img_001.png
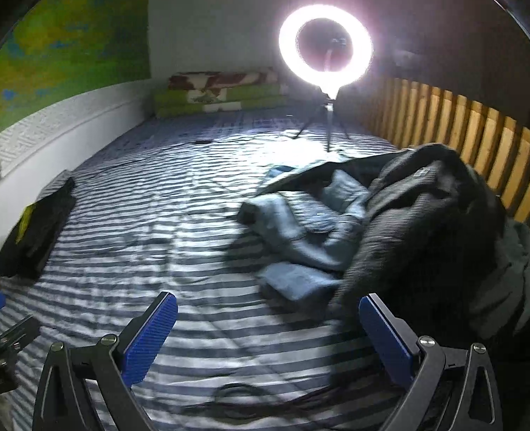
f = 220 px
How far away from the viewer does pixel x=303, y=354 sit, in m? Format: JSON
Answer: {"estimate_m": 0.177}
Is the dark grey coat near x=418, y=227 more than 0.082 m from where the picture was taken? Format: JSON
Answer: {"estimate": true}
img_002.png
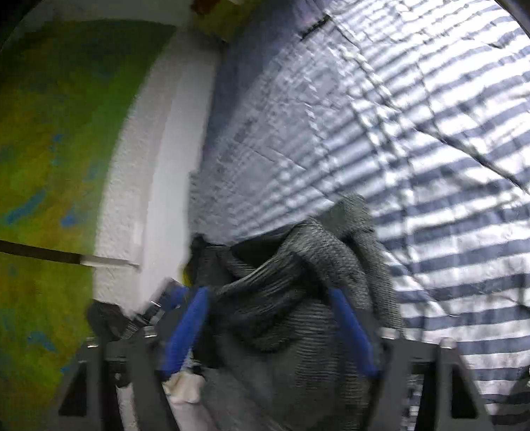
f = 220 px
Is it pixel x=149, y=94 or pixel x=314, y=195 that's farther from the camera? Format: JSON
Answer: {"estimate": "pixel x=149, y=94"}
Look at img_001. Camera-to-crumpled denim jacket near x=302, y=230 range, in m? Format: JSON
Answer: {"estimate_m": 0.265}
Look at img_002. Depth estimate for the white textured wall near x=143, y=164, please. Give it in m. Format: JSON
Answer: {"estimate_m": 0.702}
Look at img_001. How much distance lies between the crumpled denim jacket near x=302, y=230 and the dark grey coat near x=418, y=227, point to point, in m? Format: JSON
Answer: {"estimate_m": 0.144}
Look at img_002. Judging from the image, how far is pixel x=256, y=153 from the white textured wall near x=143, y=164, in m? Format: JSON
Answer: {"estimate_m": 0.538}
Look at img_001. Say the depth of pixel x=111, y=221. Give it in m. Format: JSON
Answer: {"estimate_m": 0.359}
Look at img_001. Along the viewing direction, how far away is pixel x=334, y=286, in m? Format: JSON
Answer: {"estimate_m": 0.215}
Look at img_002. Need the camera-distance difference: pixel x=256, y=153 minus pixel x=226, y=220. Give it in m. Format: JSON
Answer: {"estimate_m": -0.092}
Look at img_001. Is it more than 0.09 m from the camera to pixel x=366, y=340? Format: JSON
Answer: {"estimate": true}
